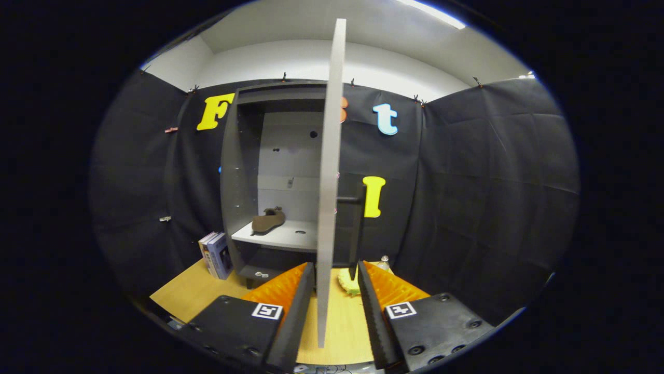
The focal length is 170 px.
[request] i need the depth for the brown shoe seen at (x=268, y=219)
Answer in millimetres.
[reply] Approx. 604 mm
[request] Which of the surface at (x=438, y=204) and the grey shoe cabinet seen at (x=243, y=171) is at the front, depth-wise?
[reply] The grey shoe cabinet seen at (x=243, y=171)
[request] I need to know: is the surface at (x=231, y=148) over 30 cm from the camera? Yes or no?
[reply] Yes
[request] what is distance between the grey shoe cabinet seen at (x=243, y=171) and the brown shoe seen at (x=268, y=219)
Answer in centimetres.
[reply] Approx. 24.3 cm
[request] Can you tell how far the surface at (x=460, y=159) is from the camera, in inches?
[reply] Approx. 31.8 in
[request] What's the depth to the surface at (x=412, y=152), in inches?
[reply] Approx. 41.0 in
